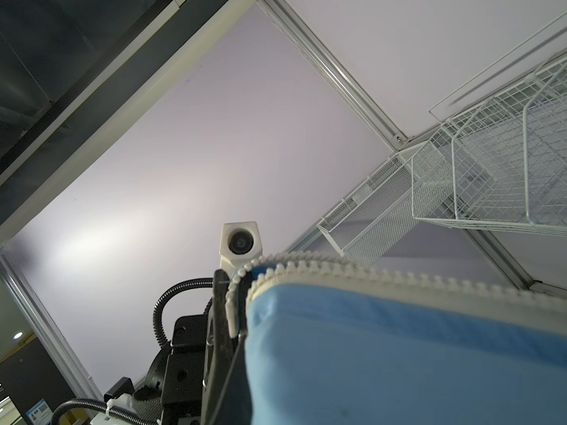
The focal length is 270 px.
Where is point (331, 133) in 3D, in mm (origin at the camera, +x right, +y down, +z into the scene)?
(122, -195, 710)

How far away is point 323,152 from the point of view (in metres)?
0.710

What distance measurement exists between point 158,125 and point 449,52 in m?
0.672

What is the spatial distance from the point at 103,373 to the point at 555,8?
3.494ft

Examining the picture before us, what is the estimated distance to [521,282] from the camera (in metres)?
0.691

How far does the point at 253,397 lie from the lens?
0.231 feet

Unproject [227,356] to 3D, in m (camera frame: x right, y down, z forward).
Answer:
(-0.028, 0.066, 0.134)

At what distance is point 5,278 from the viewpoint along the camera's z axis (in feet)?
2.281

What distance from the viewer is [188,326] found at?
0.581ft

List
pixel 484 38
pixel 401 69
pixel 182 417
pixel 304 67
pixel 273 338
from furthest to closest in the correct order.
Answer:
pixel 304 67, pixel 401 69, pixel 484 38, pixel 182 417, pixel 273 338

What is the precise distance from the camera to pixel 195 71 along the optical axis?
0.717 meters

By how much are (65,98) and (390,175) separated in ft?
7.149

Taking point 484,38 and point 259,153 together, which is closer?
point 484,38

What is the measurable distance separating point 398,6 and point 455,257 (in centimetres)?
55.1

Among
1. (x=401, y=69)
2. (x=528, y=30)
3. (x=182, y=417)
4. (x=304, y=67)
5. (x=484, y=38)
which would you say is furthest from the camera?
(x=304, y=67)

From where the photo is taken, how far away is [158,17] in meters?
1.719

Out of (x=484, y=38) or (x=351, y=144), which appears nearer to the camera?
(x=484, y=38)

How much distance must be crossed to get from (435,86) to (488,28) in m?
0.140

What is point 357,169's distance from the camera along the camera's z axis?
0.708 m

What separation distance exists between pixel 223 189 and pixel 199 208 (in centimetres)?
8.3

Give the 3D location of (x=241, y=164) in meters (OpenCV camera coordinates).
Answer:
(-0.116, -0.122, 0.714)

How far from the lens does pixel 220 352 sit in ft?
0.449
